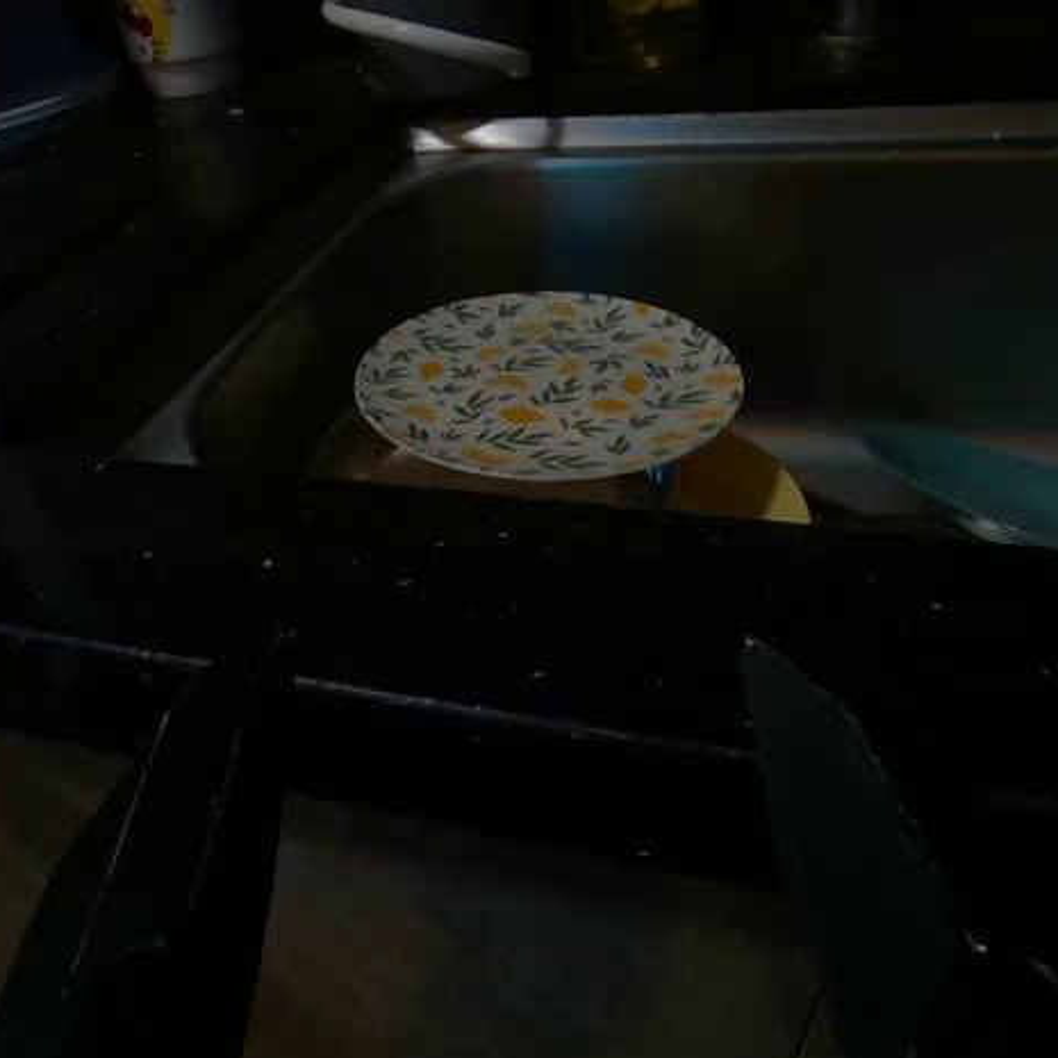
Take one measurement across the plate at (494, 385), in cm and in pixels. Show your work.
True size ~ 18.8 cm
Edges: (356, 385), (742, 385)
Size in the image = 742 - 356 = 386 px
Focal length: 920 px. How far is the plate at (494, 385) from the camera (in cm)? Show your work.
Distance from the camera = focal length * true size / size in the image = 920 * 18.8 / 386 = 44.8 cm
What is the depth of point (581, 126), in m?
0.545
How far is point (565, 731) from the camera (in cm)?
16.7
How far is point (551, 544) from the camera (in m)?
0.207
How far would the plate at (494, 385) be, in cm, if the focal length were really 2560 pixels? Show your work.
Distance from the camera = focal length * true size / size in the image = 2560 * 18.8 / 386 = 124.7 cm
